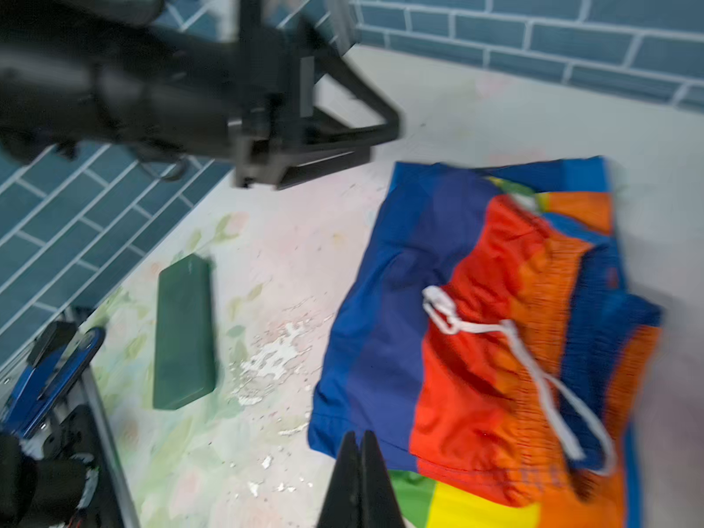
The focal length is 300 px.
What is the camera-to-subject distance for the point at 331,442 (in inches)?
10.70

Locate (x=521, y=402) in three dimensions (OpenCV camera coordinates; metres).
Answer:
(0.126, 0.097, 0.218)

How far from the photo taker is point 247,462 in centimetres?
30.9

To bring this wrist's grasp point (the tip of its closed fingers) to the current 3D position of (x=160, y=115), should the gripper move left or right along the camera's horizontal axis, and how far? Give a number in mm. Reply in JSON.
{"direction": "left", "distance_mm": 88}

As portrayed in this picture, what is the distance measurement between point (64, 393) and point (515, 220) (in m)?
0.629

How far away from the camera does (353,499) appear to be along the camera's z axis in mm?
65

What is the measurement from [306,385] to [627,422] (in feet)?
0.927

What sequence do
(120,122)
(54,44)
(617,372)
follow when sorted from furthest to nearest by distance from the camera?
(617,372) > (120,122) > (54,44)

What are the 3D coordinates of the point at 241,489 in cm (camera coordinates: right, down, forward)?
(-11.3, 21.6, 29.8)

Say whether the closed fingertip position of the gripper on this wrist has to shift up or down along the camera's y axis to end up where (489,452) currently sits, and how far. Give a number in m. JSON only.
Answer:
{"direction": "down", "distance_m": 0.075}

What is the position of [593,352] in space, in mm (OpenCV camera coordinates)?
(183, 63, 222)

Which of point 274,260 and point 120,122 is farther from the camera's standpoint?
point 274,260

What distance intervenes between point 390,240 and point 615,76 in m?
0.352

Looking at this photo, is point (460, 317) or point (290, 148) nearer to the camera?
point (290, 148)

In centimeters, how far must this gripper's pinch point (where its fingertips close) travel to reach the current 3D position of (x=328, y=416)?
20.4

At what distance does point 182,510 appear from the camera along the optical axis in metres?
0.308

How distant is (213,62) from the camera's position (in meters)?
0.137

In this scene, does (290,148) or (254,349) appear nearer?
(290,148)

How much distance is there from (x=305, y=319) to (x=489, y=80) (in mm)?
425

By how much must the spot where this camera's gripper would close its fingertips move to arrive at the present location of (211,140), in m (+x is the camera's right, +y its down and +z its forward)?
(-0.071, -0.111, 0.059)

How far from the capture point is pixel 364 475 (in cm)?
7.2

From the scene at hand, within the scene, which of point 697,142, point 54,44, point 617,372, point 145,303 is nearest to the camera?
point 54,44

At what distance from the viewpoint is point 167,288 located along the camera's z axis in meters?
0.429

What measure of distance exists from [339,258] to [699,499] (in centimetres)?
35.9

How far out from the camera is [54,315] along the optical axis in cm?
52.0

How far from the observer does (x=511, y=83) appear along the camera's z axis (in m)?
0.433

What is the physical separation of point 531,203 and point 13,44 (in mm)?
359
